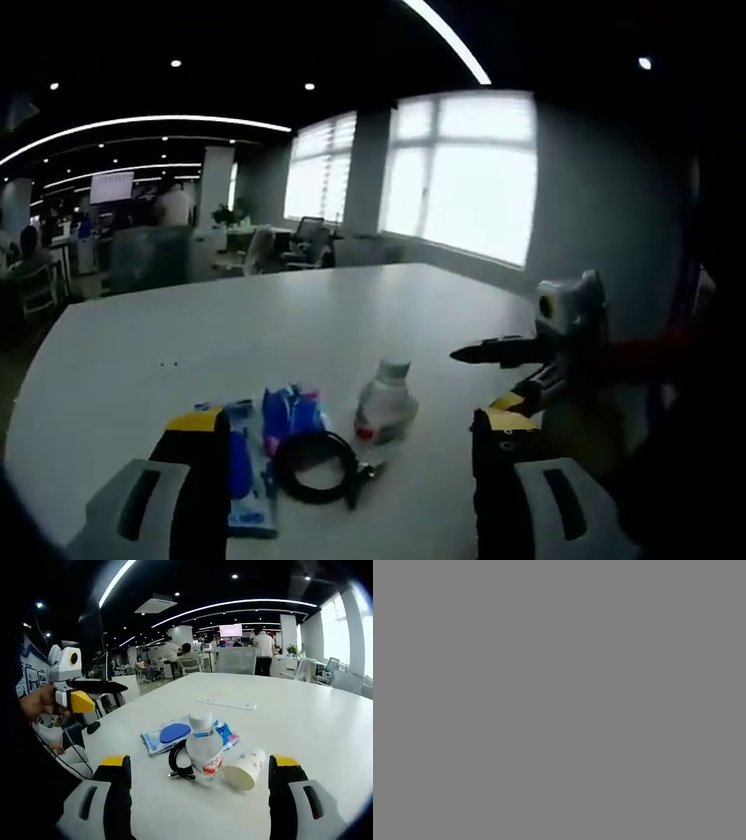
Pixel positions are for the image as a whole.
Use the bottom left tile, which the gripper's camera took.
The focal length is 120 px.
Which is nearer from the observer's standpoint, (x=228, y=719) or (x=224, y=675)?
(x=228, y=719)

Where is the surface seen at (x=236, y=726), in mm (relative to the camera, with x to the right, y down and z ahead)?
(144, 86, 416)

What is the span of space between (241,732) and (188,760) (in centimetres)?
19.8

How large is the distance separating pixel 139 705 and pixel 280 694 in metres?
0.855

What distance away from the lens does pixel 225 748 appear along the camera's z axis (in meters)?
0.327

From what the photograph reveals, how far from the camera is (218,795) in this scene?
20.9cm

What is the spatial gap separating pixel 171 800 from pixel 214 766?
0.438ft

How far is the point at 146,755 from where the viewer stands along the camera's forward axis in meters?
0.342

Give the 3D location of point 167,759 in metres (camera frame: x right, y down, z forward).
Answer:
(-0.081, 0.162, 0.324)

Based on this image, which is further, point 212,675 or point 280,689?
point 212,675

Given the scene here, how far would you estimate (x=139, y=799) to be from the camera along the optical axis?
201 millimetres

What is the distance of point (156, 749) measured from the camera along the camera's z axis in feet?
1.160

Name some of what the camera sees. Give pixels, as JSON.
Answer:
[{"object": "white counter", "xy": [303, 717]}]

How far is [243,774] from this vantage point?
189 mm

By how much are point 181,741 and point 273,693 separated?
0.595 metres

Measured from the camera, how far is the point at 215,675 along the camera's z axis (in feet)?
3.667

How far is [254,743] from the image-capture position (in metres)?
0.330

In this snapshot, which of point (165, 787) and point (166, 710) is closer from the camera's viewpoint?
point (165, 787)
